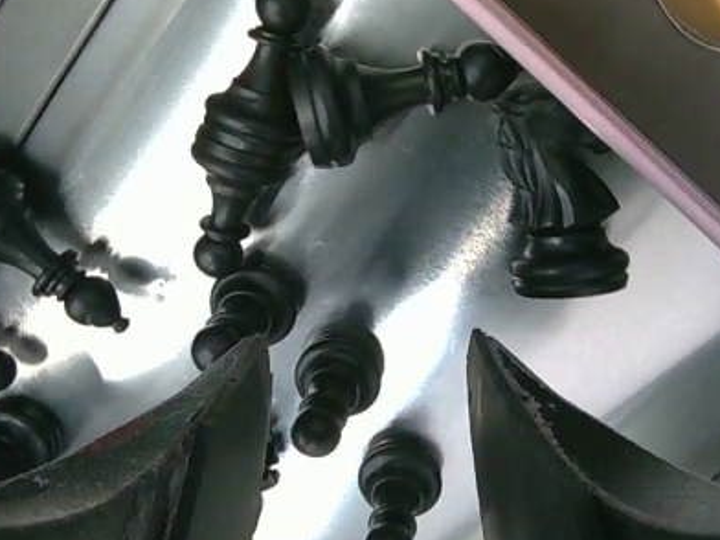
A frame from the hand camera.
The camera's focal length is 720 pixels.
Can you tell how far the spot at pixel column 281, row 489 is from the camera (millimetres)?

200

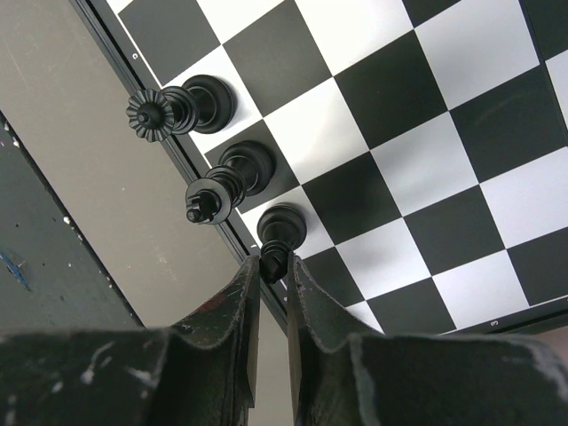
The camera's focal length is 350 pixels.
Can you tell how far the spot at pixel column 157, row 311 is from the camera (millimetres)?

239

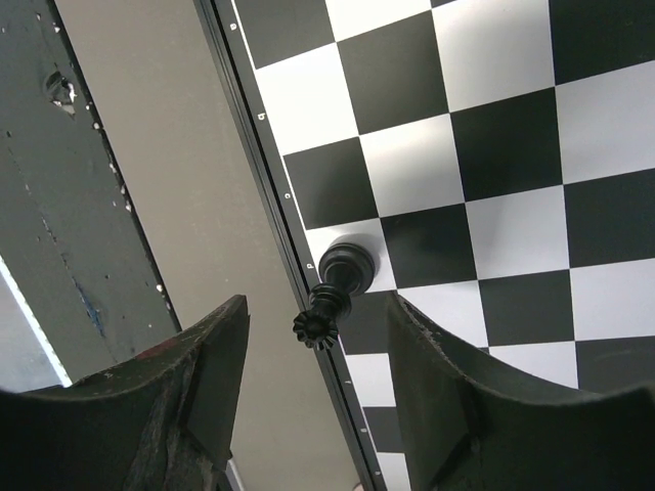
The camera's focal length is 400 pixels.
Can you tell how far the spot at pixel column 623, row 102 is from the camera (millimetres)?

133

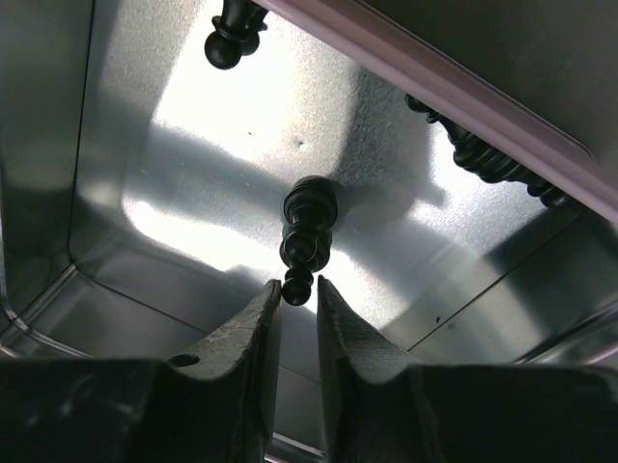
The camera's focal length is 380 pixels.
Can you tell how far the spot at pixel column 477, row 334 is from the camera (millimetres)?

166

